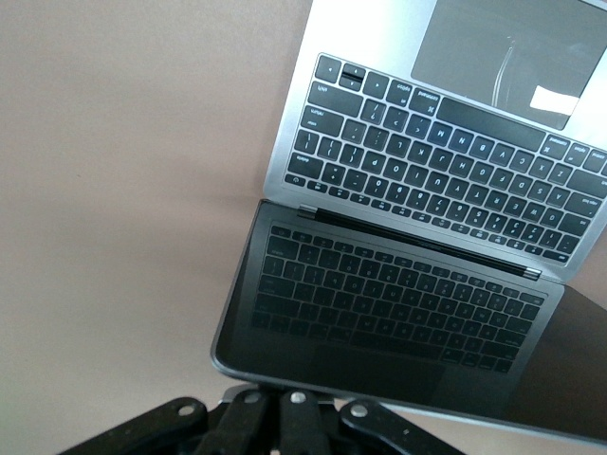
### Which is the closer of the two, the surface at <577, 154> or the screen seen at <398, 302>?
screen seen at <398, 302>

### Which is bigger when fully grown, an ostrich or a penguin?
An ostrich

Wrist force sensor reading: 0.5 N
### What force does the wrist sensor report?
The wrist sensor reports a force of 0.5 N.

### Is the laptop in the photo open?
Yes, the laptop is open.

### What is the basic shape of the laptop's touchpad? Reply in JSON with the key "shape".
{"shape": "rectangle"}

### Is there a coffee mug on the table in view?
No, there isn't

